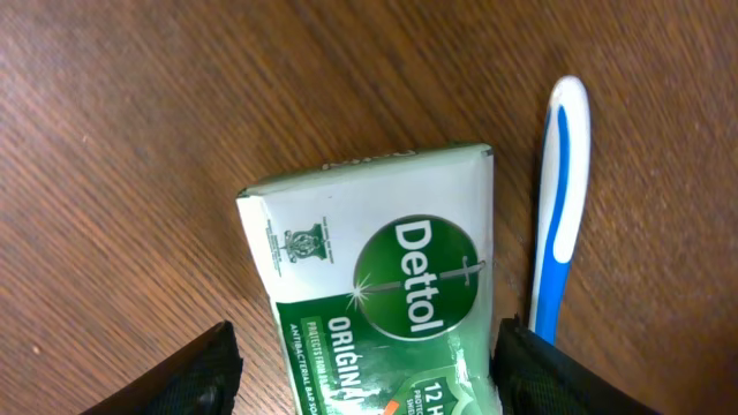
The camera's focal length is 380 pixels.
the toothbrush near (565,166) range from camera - 10 cm
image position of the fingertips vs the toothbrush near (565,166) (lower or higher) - Lower
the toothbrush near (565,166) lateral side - Right
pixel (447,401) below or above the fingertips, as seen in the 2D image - Below
